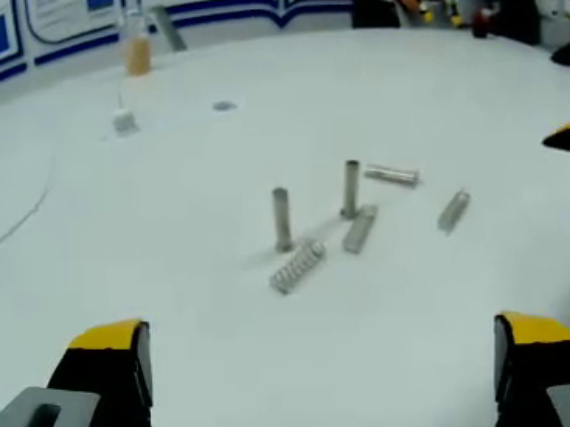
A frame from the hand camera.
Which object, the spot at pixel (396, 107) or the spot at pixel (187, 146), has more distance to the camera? The spot at pixel (396, 107).
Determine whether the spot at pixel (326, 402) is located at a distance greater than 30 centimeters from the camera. Nope.
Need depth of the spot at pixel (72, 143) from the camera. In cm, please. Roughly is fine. About 46 centimeters.
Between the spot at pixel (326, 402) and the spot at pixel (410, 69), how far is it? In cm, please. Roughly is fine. About 74 centimeters.
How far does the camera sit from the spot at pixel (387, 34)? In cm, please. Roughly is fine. About 108 centimeters.
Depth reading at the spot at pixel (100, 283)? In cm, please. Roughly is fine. About 25 centimeters.
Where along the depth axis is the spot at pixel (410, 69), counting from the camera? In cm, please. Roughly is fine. About 69 centimeters.
